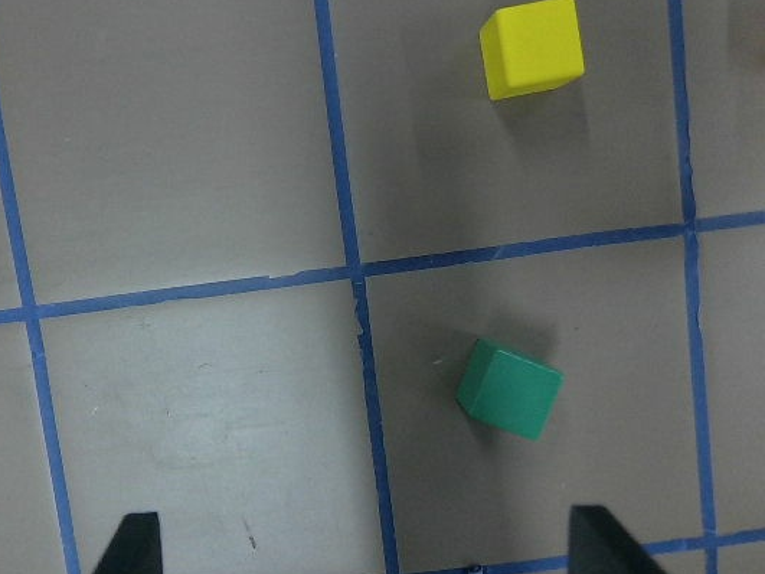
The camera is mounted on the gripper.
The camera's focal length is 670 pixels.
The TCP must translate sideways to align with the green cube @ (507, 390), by 4.8 inches right.
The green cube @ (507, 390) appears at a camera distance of 17.7 inches.
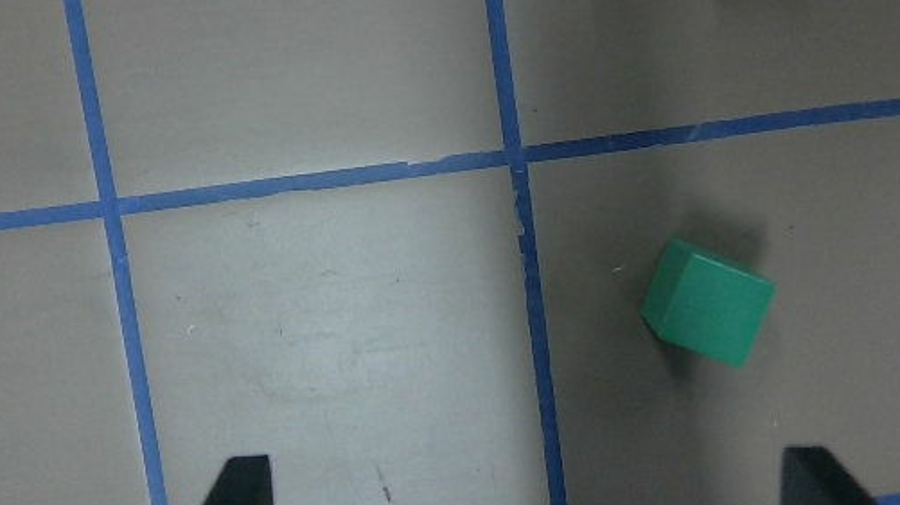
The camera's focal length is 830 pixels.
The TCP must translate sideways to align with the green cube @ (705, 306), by 4.8 inches right.
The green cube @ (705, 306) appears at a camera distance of 17.7 inches.
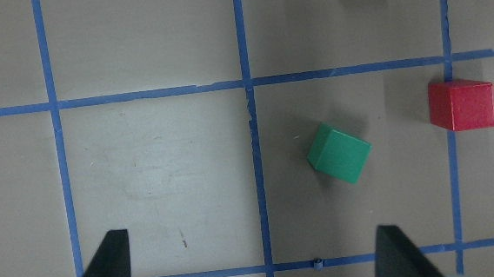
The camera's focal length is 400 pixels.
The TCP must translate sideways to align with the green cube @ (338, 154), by 4.9 inches right.
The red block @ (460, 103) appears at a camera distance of 17.5 inches.
